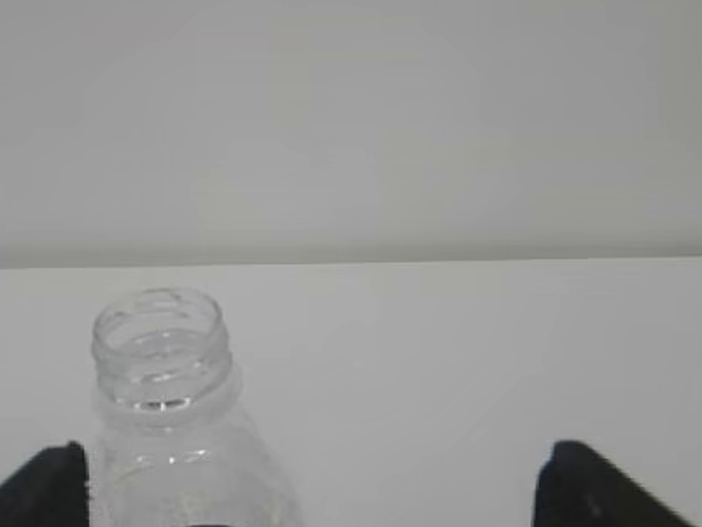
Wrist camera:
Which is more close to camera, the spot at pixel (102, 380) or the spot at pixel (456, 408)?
The spot at pixel (102, 380).
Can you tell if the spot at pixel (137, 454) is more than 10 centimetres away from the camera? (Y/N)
Y.
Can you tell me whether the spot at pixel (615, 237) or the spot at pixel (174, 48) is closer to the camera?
The spot at pixel (174, 48).
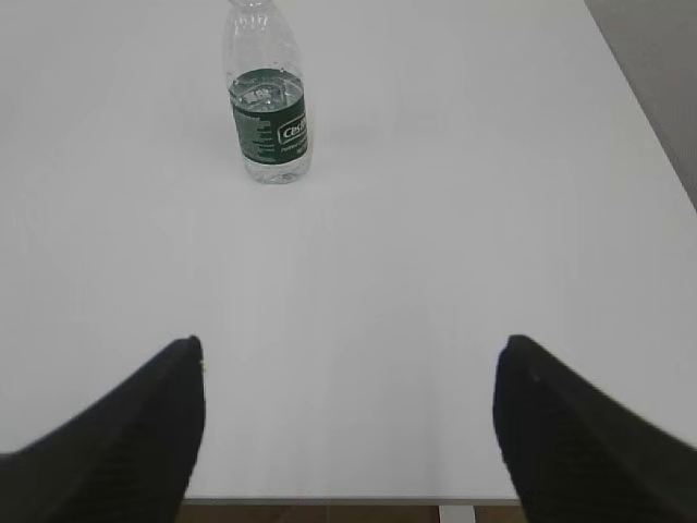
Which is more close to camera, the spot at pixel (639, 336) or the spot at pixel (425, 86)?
The spot at pixel (639, 336).
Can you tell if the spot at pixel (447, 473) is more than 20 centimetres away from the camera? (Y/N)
Y.
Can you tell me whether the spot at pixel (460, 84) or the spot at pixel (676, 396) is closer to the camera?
The spot at pixel (676, 396).
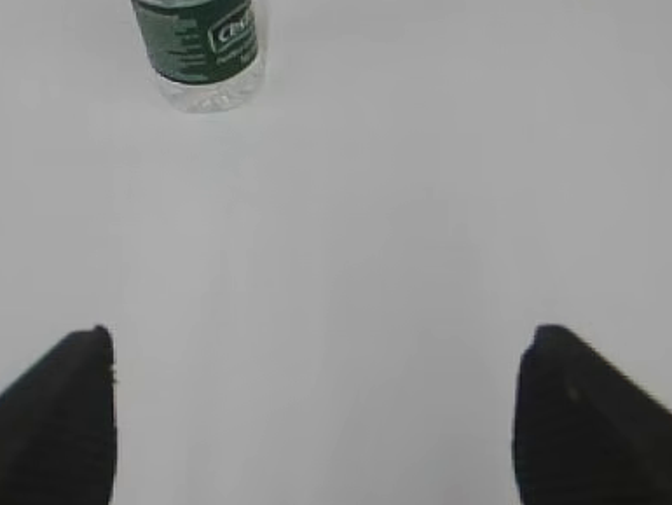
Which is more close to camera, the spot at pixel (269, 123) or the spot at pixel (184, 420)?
The spot at pixel (184, 420).
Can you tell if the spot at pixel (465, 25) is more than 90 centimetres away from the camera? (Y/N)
N.
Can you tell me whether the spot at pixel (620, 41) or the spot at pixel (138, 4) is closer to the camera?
The spot at pixel (138, 4).
